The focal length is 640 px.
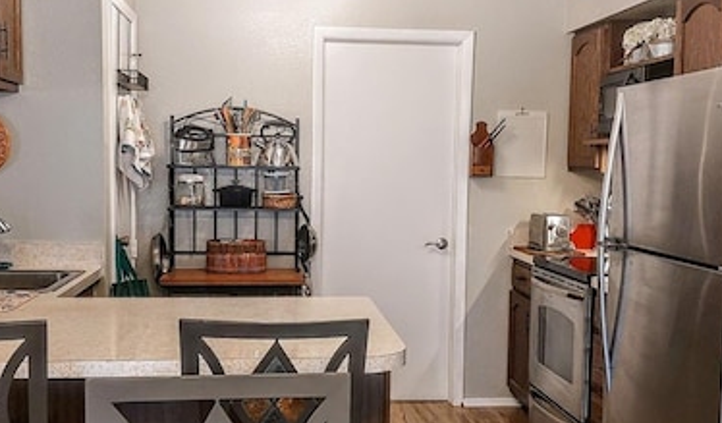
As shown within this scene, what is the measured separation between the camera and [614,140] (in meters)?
2.45

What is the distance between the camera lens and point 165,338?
182 centimetres

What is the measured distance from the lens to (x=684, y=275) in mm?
2098

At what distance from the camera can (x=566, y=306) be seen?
10.3 ft

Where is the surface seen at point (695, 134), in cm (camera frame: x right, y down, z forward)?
(104, -25, 202)

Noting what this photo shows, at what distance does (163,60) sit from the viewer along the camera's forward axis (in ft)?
11.3

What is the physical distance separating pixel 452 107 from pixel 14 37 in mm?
2349

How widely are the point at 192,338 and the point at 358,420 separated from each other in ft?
1.80

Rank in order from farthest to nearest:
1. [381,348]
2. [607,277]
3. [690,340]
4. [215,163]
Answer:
[215,163] > [607,277] > [690,340] > [381,348]

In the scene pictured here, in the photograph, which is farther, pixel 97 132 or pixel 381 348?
pixel 97 132

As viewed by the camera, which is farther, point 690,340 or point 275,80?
point 275,80

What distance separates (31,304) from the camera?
2.19m

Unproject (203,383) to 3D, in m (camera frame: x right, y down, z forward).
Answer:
(-0.30, 0.32, 1.22)

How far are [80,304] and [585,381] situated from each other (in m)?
2.21

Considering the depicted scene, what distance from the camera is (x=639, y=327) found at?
2.33m

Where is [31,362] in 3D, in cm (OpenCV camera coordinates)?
(-70, 32, 135)

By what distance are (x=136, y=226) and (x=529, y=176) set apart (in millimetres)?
2297

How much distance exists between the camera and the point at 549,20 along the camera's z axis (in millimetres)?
3737

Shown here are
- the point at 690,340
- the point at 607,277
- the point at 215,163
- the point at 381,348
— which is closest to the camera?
the point at 381,348

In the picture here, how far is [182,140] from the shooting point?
346 cm

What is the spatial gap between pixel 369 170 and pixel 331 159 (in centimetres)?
24

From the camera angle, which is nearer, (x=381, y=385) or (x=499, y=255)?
(x=381, y=385)

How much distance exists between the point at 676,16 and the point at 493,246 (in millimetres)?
1620
